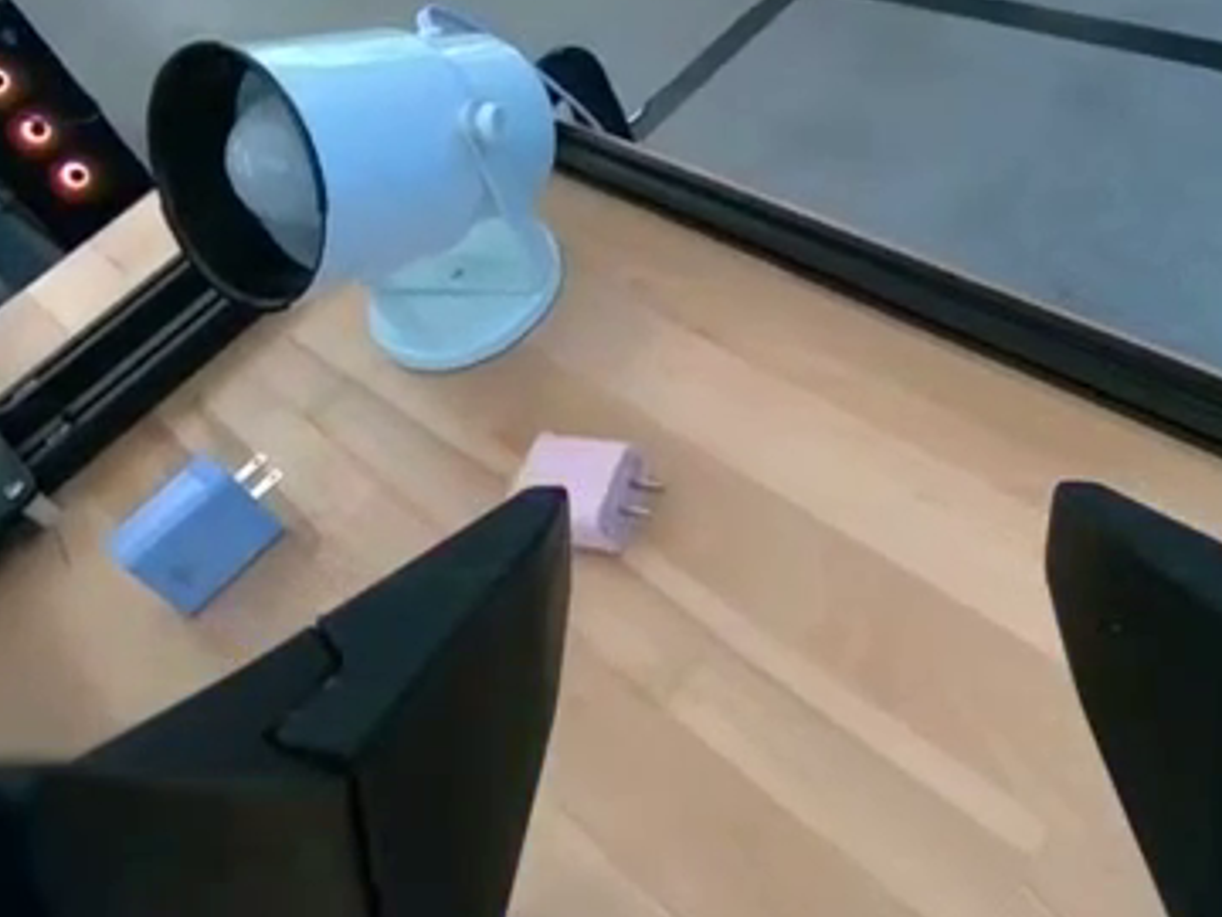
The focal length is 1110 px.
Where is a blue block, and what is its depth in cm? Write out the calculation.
Position in the image: (198, 534)
Edges: (148, 583), (244, 487)
Size in pixels = sqrt((244 - 148)^2 + (583 - 487)^2) = 136 px
Physical size ≈ 5.5 cm
Depth = focal length * physical size / size in pixels = 1110 * 5.5 / 136 = 44.9 cm
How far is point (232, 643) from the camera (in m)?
0.467
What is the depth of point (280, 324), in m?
0.602
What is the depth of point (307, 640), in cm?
7.3
